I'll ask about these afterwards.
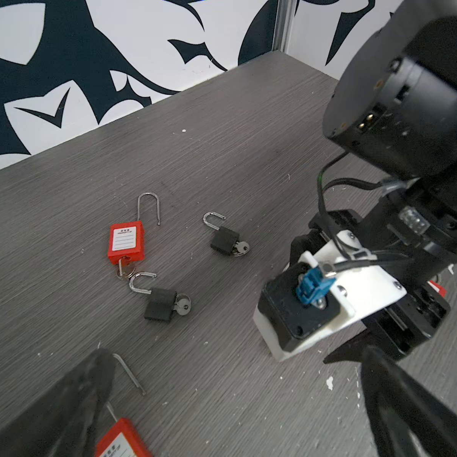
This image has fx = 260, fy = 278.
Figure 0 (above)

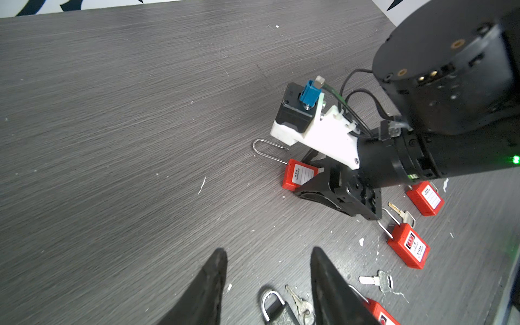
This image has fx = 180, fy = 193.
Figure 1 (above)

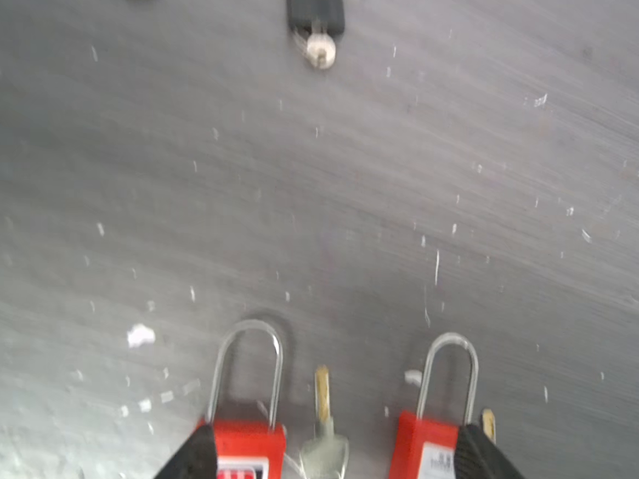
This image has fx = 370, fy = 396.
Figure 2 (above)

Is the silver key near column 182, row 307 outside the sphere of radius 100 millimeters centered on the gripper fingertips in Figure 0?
yes
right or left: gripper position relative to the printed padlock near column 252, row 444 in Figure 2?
right
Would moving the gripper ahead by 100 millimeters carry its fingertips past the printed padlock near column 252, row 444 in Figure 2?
yes
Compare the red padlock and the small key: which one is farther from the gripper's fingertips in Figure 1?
the small key
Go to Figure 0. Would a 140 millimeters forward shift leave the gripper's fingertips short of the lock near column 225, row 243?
yes
